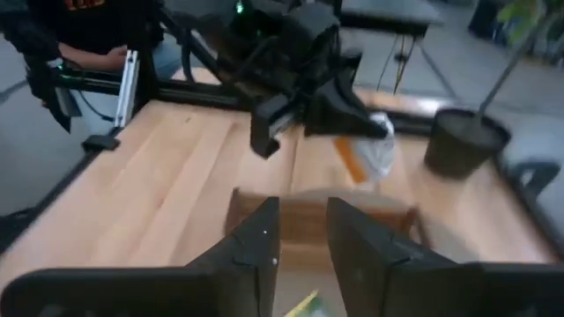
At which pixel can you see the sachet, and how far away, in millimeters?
(366, 153), 295 millimeters

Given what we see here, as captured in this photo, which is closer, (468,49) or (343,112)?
(343,112)

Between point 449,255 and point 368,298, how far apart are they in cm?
39.8

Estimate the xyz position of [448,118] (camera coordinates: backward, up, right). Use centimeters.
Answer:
(-50.6, 7.5, 30.2)

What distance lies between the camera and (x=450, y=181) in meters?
0.509

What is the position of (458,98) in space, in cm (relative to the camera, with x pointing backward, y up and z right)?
(-265.5, 58.3, 167.8)

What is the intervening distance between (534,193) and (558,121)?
9.389 feet

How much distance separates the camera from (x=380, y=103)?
0.704 meters

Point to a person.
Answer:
[80, 36]

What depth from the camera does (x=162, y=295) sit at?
0.035 meters

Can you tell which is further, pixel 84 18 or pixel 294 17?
pixel 84 18

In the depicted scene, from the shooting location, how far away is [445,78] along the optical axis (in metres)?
2.963

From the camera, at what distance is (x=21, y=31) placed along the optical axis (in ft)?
1.831

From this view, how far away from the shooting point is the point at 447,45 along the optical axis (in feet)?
12.508

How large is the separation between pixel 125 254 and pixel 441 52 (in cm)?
420.5

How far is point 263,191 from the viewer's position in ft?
1.495

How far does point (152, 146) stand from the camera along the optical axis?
0.516 metres

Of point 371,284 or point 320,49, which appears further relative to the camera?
point 320,49

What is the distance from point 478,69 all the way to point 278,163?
3.716 m
